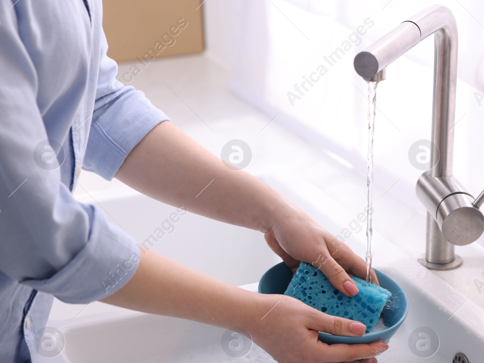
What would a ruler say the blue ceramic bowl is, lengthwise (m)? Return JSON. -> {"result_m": 0.16}
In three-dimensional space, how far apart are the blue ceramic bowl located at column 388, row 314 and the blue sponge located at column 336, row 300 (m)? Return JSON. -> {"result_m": 0.08}
